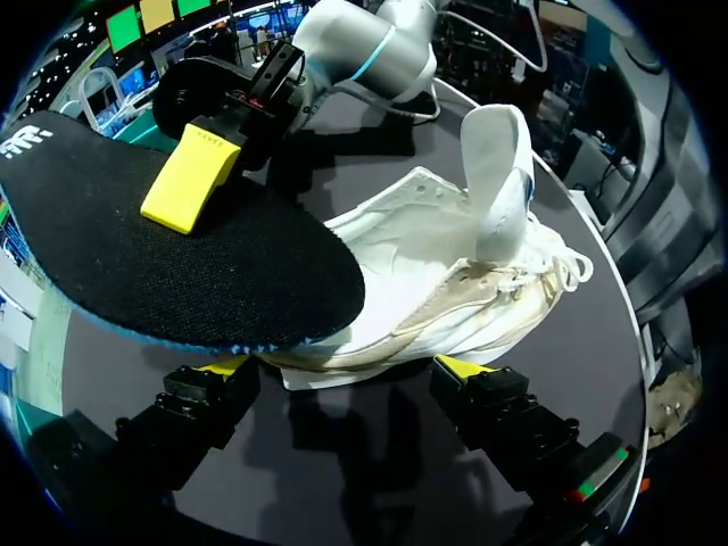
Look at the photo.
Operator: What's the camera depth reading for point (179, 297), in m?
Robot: 0.052
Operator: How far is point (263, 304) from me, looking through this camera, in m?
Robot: 0.069
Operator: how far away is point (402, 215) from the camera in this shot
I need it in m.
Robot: 0.135
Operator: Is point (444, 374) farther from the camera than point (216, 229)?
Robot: yes
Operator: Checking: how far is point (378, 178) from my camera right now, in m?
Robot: 0.296
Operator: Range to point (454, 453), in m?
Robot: 0.137
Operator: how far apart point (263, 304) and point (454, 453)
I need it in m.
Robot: 0.182
